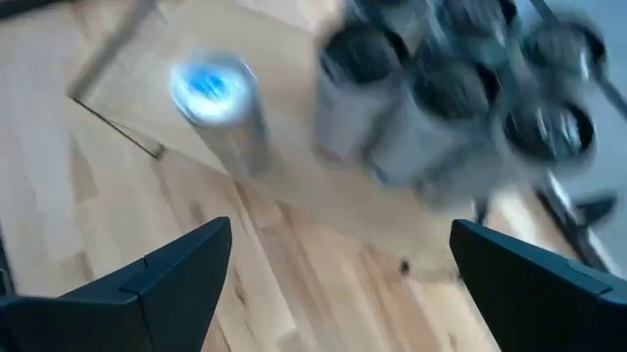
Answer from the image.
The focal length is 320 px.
**Question:** Depth estimate for the point at (34, 114), please. In cm, please. Leave out the unit.
**Answer:** 48.6

**Question:** How far from the camera would you say the point at (131, 168) is? In cm, please. Leave out the unit.
**Answer:** 47.0

**Question:** Which is further off, the point at (270, 166) or the point at (432, 165)?
**Answer:** point at (270, 166)

**Question:** Say the depth of the point at (391, 232). In cm, please. Leave out the unit.
**Answer:** 31.6

**Question:** How much distance separates the camera from the point at (149, 200)? In cm, please. Leave out the unit.
**Answer:** 45.8

**Question:** How far are the point at (391, 232) and the point at (432, 165) from each other? In cm, please. Leave out the unit.
**Answer:** 10.2

**Question:** What distance separates the point at (156, 241) from the camera? In cm, please. Leave out the unit.
**Answer:** 44.3

